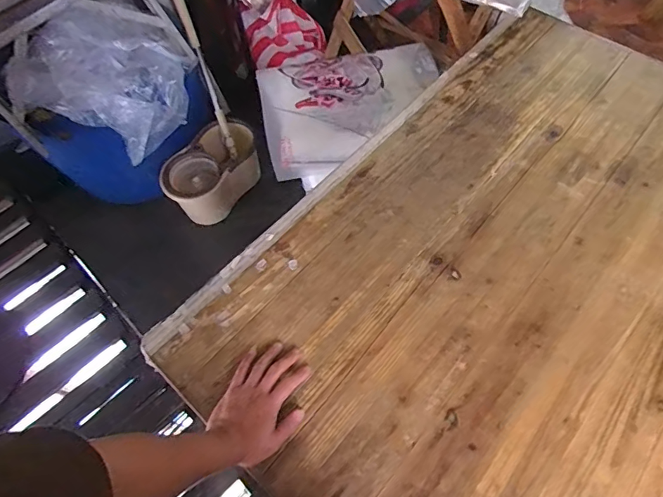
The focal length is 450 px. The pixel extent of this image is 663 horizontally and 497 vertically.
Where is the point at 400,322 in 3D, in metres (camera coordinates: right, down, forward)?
(0.111, 0.118, 0.720)

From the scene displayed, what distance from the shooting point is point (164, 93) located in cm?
140.9

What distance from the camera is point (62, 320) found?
5.234ft

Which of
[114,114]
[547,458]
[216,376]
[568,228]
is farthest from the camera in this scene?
[114,114]

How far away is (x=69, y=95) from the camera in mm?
1319

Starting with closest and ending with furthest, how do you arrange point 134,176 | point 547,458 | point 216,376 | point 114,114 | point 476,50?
point 547,458 < point 216,376 < point 476,50 < point 114,114 < point 134,176

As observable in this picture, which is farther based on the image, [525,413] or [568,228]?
[568,228]

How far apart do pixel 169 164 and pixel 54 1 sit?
558 millimetres

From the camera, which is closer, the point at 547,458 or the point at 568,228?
the point at 547,458

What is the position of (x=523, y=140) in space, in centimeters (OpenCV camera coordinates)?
(38.7, -21.8, 88.4)

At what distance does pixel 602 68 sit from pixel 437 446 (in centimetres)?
87.5

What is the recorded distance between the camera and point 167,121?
137.6 centimetres

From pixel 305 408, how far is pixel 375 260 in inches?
10.38

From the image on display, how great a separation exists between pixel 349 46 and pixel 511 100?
3.651ft

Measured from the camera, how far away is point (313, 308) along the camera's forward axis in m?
0.744

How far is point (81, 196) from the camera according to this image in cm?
179.8

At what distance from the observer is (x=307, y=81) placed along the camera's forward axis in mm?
1334

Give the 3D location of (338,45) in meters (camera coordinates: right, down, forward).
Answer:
(0.031, -0.843, 1.837)

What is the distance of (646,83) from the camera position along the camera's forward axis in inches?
36.40

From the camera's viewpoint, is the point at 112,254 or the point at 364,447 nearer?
the point at 364,447

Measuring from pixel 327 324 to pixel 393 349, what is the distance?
11.2 centimetres

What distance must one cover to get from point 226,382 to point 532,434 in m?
0.453

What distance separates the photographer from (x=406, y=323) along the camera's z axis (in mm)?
719
